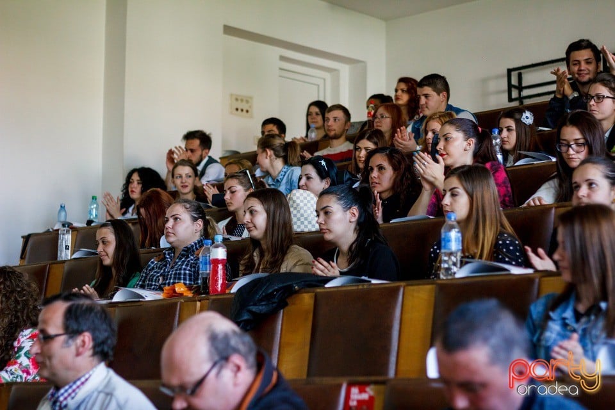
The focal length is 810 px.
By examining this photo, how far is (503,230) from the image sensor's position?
8.54 feet

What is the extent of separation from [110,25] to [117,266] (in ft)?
10.3

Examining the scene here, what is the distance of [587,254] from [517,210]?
1.11 meters

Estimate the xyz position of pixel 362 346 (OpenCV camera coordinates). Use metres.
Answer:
(0.15, 0.38, 2.20)

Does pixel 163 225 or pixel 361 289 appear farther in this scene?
pixel 163 225

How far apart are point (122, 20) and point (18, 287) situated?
3.57 metres

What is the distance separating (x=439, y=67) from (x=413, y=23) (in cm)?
58

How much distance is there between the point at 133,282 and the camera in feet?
12.4

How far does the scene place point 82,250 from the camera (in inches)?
167

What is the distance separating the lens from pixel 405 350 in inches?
85.3

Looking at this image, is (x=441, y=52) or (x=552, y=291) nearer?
(x=552, y=291)

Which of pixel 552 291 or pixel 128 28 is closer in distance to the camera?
pixel 552 291

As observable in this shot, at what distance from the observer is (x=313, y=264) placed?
2938 mm

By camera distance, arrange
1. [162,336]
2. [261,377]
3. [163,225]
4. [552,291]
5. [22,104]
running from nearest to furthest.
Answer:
[261,377] → [552,291] → [162,336] → [163,225] → [22,104]

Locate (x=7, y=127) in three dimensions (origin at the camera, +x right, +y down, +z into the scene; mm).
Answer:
(-2184, -562, 5910)

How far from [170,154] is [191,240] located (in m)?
2.61

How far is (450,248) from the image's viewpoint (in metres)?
2.47

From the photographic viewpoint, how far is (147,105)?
6.31 meters

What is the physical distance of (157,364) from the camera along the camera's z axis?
2.65 m

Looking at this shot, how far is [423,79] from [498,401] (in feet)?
13.8

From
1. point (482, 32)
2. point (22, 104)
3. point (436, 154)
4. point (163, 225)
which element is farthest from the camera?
point (482, 32)

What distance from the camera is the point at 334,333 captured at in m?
2.29

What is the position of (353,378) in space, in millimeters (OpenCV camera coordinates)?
(93, 352, 1650)
